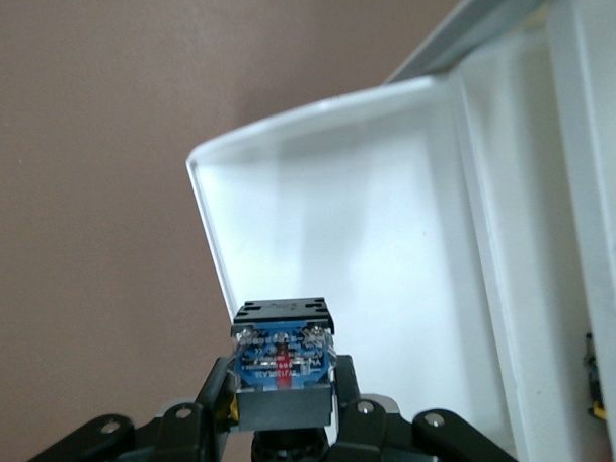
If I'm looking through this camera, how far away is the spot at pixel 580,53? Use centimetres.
12.7 cm
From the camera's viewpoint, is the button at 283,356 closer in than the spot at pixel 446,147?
yes
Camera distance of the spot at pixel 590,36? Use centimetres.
12.6 cm
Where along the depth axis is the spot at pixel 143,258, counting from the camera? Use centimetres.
31.9 cm
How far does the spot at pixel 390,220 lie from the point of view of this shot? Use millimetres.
253 mm
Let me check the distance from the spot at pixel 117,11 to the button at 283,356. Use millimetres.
305 mm
